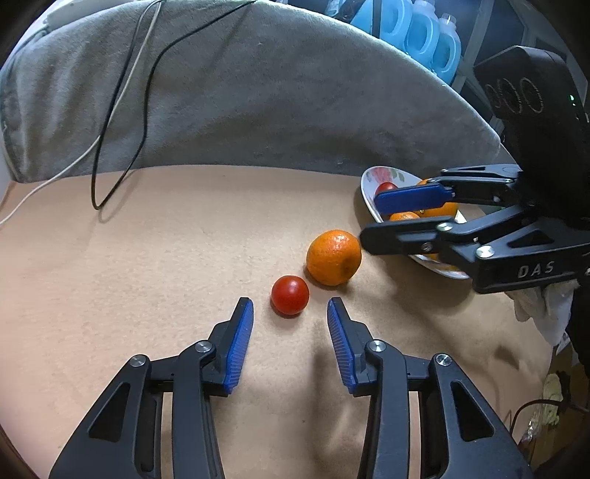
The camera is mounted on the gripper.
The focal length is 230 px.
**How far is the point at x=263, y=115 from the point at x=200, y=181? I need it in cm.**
9.3 centimeters

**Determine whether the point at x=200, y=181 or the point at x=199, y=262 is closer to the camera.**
the point at x=199, y=262

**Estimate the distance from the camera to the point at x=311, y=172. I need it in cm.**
27.6 centimeters

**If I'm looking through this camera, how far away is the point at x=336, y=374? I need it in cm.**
12.3 centimeters

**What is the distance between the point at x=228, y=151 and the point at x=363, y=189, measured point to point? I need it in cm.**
15.0 centimeters

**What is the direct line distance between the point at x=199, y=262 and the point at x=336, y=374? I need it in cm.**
11.9 centimeters

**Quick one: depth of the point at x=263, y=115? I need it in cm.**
20.5 centimeters

